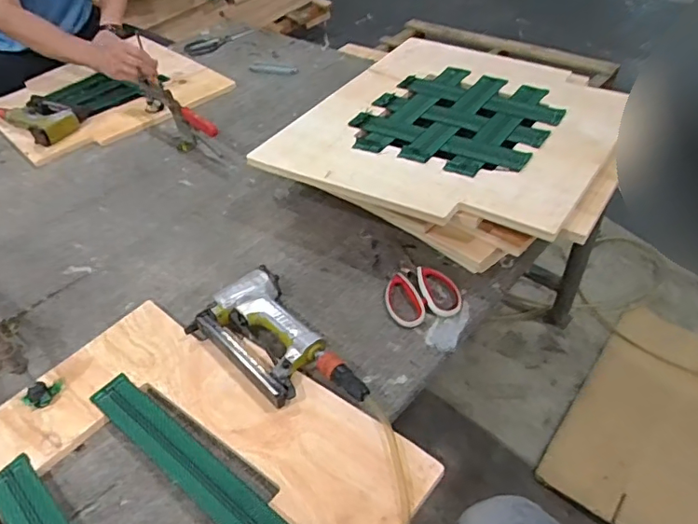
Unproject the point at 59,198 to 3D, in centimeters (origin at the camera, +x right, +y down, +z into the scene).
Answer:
(-54.5, -12.0, 97.6)

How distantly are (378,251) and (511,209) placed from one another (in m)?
0.214

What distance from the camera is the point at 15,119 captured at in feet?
3.799

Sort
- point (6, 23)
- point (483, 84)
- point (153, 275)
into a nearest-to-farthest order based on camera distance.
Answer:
point (153, 275) < point (483, 84) < point (6, 23)

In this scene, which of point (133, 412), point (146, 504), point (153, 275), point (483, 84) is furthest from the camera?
point (483, 84)

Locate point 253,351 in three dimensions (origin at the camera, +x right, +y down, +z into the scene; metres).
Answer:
(-0.123, 0.115, 0.665)

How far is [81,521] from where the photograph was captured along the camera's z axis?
0.555 meters

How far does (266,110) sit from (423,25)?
152.6cm

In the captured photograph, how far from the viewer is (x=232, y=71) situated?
1.329 meters

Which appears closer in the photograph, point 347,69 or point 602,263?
point 347,69

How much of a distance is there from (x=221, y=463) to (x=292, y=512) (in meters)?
0.098

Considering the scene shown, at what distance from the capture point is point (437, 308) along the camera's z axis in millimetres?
716

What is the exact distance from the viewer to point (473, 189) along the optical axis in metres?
0.705

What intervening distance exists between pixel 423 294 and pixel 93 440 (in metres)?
0.456

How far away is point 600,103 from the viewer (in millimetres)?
811

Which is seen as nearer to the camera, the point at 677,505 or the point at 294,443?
the point at 294,443

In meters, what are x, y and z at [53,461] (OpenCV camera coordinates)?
(-0.341, 0.231, 0.599)

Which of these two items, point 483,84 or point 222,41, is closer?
point 483,84

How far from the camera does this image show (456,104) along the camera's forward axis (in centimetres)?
86.6

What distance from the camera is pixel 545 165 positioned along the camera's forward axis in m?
0.718

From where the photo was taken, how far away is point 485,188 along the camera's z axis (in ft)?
2.320

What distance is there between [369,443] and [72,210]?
0.715 meters

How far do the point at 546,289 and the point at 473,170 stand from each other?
0.700 m
